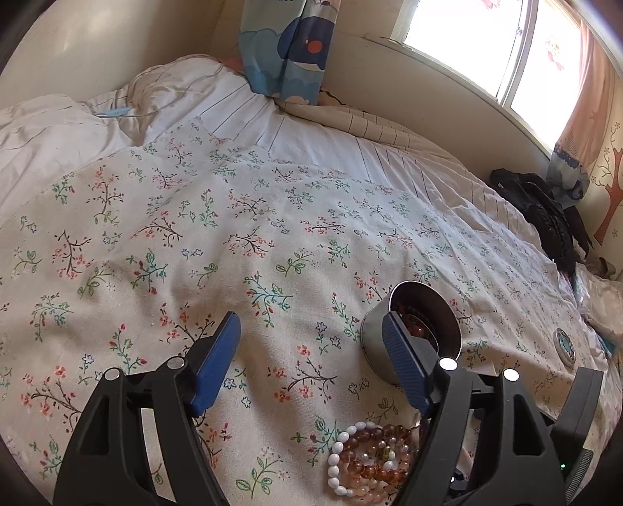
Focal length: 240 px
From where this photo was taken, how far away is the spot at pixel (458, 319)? Relative to the camera, the spot at pixel (458, 319) sits at a depth of 25.1 cm.
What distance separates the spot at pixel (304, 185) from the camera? The spot at pixel (304, 185) has a depth from the camera of 38.9 cm.
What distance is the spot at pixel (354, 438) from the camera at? Measured from the camera, the spot at pixel (354, 438) is 14.0 cm away.
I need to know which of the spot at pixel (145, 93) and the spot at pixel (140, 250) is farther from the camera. Of the two, the spot at pixel (145, 93) and the spot at pixel (140, 250), the farther is the spot at pixel (145, 93).
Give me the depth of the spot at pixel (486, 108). The depth of the spot at pixel (486, 108) is 73.7 cm.
